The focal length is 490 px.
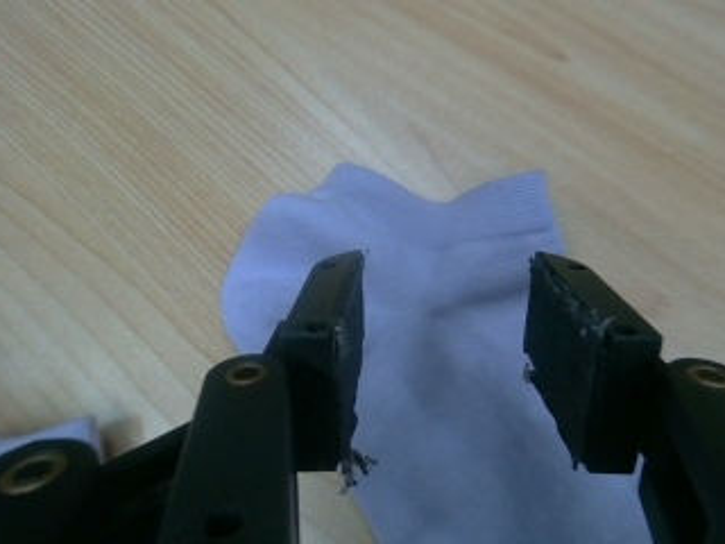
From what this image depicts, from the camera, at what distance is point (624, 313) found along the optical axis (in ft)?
0.240

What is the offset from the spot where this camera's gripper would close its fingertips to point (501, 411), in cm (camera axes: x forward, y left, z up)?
(2.2, -2.1, -3.2)

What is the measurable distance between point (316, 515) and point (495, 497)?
0.153 feet

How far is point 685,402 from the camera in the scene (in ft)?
0.196

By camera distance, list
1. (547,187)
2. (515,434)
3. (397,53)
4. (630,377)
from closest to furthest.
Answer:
(630,377)
(515,434)
(547,187)
(397,53)

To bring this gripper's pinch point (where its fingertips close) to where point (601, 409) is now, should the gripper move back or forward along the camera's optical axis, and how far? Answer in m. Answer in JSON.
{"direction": "back", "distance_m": 0.040}

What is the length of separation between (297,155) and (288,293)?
50mm

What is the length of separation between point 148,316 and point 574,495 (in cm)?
13.0

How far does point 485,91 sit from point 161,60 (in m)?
0.118

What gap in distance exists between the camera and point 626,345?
6.8 cm

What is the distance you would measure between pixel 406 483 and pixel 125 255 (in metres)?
0.109

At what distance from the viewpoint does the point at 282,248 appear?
0.498 ft

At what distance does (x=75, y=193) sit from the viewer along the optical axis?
0.168 m

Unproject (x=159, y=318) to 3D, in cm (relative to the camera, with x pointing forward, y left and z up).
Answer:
(15.0, 6.0, -1.4)

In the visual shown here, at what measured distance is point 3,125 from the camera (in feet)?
0.589

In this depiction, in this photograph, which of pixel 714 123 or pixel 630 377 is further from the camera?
pixel 714 123

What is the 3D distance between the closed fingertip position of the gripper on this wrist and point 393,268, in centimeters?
3.9

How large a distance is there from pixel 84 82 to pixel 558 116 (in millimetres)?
168

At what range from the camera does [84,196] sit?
16.7 centimetres

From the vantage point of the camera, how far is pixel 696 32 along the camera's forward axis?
6.78 inches

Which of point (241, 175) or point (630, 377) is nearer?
point (630, 377)

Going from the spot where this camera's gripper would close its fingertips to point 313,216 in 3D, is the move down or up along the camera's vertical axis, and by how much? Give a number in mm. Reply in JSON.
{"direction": "up", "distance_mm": 24}

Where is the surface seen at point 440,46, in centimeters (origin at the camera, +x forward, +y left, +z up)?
(17.8, -2.9, 8.2)

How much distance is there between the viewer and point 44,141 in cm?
17.6

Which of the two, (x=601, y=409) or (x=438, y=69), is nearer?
(x=601, y=409)

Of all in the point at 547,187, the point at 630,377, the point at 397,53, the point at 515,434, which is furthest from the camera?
the point at 397,53

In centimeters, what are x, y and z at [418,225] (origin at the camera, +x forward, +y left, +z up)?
(15.3, -1.8, 1.5)
